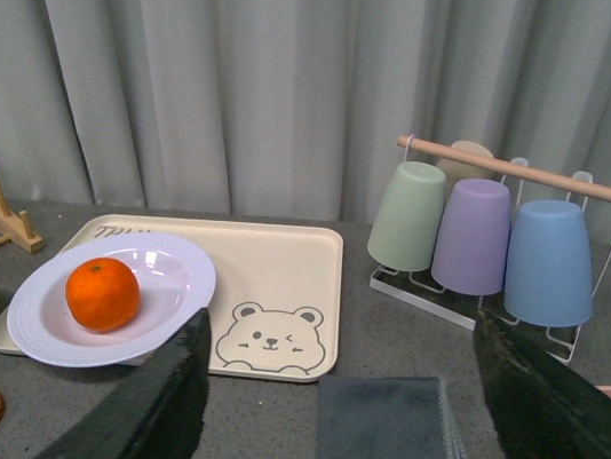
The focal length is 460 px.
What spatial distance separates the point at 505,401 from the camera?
88 millimetres

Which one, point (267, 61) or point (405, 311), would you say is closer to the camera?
point (405, 311)

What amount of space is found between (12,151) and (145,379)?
30.43 inches

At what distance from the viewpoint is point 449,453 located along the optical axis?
37.5 centimetres

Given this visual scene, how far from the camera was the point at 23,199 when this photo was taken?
74.6 cm

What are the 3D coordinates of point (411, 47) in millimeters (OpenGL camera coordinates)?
(135, 232, -575)

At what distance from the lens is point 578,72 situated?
0.576 meters

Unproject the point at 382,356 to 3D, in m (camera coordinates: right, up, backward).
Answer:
(0.080, -0.132, -0.477)

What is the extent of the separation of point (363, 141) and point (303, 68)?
5.64 inches

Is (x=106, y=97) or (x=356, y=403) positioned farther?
(x=106, y=97)

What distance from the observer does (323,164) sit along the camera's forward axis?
669mm

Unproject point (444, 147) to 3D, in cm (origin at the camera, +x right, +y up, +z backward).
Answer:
(15.5, 9.2, -50.9)

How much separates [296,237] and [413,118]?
233 millimetres

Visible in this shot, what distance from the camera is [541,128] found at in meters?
0.633

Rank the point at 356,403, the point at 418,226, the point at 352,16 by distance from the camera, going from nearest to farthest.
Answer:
the point at 356,403, the point at 418,226, the point at 352,16

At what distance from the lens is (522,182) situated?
480mm

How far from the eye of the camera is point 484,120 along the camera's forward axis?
2.043ft

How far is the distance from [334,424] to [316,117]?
0.396 metres

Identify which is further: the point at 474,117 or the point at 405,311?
the point at 474,117

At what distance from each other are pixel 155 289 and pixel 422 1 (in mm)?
478

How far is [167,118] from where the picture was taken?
2.089 ft

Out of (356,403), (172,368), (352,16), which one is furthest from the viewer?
(352,16)

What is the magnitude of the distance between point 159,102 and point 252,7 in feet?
0.596
